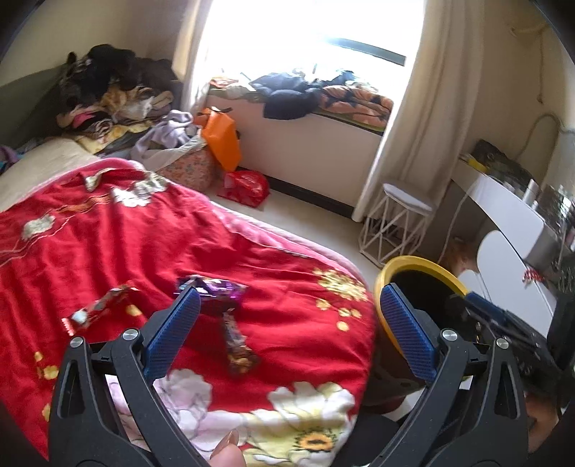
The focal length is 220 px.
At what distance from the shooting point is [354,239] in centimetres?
139.2

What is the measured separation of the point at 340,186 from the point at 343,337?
1.376m

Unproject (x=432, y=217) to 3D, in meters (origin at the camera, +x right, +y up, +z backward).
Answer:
(0.947, 0.071, -1.224)

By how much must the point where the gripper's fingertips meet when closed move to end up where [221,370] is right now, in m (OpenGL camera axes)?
(-0.068, -0.111, -0.056)

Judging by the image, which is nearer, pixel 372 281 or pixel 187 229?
pixel 187 229

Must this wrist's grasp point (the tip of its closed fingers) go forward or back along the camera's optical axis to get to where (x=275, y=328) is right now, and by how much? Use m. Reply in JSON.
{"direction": "forward", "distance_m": 0.108}

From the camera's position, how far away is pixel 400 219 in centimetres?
117.8

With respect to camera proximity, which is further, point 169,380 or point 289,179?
point 289,179

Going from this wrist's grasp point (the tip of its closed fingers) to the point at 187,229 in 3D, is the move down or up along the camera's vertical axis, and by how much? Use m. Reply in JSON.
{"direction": "up", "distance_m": 0.033}

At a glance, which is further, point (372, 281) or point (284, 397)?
point (372, 281)

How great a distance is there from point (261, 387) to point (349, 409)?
0.099m

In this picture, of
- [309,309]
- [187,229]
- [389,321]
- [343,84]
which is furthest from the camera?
[343,84]

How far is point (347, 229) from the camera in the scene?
1463mm

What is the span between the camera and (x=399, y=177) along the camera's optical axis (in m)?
1.228

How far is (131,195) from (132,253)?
21.2 cm

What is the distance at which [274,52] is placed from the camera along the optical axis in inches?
66.66

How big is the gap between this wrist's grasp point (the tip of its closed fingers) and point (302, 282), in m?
0.197

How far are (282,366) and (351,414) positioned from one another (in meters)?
0.099

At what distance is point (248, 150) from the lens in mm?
1621

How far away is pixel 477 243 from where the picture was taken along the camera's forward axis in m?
1.086

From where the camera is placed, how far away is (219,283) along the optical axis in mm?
216

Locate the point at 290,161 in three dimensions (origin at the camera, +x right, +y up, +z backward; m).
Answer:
(0.022, 0.491, -1.559)

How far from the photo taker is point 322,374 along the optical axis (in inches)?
7.88

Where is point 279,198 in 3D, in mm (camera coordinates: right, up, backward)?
(-60, 226, -1629)

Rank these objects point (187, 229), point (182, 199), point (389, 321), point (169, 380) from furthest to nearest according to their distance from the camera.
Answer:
point (182, 199), point (187, 229), point (169, 380), point (389, 321)

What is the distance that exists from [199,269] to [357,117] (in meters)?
1.335

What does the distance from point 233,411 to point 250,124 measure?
5.489 ft
